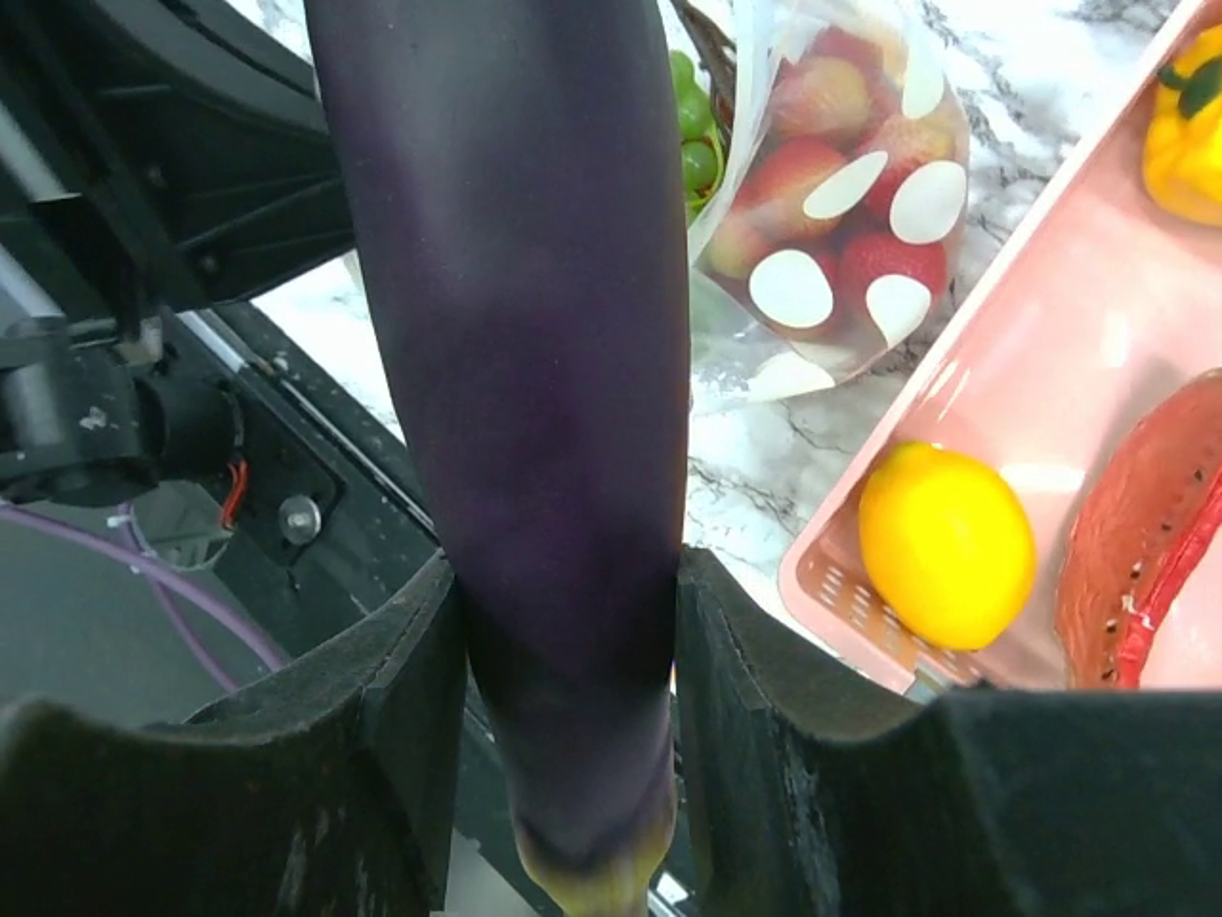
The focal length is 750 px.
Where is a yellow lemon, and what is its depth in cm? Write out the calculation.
Position in the image: (944, 530)
Endpoints: (883, 595), (1010, 489)
Size in the image = √((1010 - 883)² + (595 - 489)²) = 165 px
Actual size ≈ 6.5 cm
Distance from the camera = focal length × actual size / size in the image = 750 × 6.5 / 165 = 29.5 cm
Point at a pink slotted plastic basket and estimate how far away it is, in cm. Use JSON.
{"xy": [1093, 316], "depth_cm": 32.3}
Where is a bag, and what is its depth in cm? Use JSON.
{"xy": [829, 230], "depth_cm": 24.7}
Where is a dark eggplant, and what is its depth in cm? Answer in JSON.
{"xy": [506, 132], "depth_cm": 8.3}
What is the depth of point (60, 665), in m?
0.52
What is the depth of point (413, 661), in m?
0.09
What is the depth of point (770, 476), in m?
0.37
